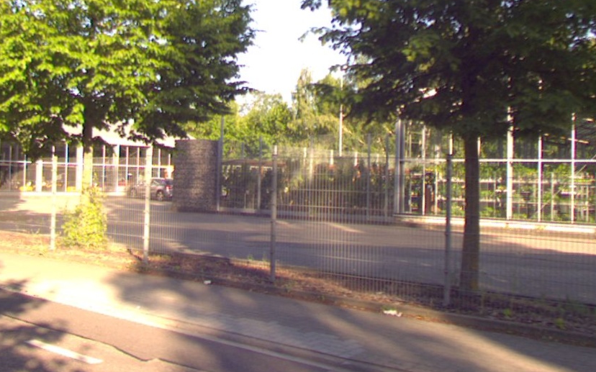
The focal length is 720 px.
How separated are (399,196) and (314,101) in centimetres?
4463

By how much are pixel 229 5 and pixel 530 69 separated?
5.72m

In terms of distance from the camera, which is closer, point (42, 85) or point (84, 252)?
point (84, 252)

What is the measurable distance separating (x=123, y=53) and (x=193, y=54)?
1197mm

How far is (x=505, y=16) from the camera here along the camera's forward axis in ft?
23.4

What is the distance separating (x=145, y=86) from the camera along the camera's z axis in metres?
11.3

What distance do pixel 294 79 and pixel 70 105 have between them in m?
5.68

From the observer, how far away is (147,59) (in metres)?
10.9

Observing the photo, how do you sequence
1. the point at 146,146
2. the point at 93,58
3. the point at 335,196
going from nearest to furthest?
the point at 146,146
the point at 93,58
the point at 335,196

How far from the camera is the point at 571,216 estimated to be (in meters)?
23.9

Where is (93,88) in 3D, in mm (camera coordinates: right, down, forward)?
(-3614, -1676, 12320)

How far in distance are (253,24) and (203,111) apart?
213cm

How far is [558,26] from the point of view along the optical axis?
8253 millimetres

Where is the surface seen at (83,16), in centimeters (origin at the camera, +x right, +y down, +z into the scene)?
(-388, -298, 1256)

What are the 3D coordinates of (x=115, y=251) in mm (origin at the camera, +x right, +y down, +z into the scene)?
(-2856, 995, 11043)

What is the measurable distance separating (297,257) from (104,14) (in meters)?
5.48

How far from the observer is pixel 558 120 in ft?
26.5

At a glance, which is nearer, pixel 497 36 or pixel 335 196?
pixel 497 36

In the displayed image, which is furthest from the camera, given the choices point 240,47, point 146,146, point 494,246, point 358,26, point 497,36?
point 494,246

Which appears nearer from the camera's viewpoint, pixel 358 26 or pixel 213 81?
pixel 358 26

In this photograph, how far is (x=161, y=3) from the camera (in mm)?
11575

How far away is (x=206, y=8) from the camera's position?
1171 centimetres

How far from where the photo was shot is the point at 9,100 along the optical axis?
1141 centimetres
